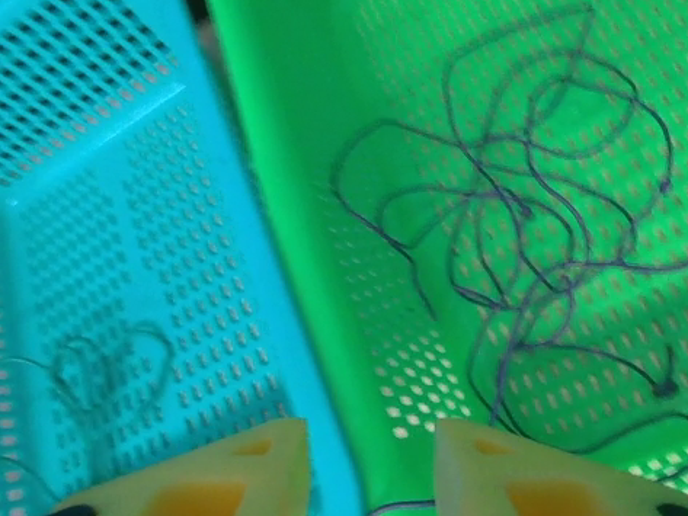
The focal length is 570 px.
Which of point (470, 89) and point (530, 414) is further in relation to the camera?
point (470, 89)

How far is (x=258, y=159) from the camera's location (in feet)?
0.726

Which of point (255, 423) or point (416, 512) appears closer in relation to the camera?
point (416, 512)

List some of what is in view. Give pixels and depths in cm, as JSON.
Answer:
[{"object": "green basket", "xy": [290, 170], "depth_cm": 22.0}]

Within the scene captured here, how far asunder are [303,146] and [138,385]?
18.8cm

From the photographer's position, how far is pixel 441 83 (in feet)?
1.020

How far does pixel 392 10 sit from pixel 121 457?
11.97 inches

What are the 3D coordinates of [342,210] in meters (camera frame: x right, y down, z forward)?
(0.000, -0.020, 0.239)

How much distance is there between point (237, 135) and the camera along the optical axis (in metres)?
0.228

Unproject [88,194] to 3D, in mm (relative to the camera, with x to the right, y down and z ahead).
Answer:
(-176, -44, 395)

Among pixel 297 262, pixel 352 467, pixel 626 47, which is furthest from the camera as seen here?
pixel 626 47

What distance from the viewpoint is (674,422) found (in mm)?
225

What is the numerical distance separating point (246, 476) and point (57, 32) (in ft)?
1.128

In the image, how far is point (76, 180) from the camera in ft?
1.320

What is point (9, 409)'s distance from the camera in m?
0.352

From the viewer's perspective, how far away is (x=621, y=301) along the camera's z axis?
0.247 m

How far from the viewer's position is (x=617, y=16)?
27.9 centimetres

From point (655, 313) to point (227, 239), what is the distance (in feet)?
0.747
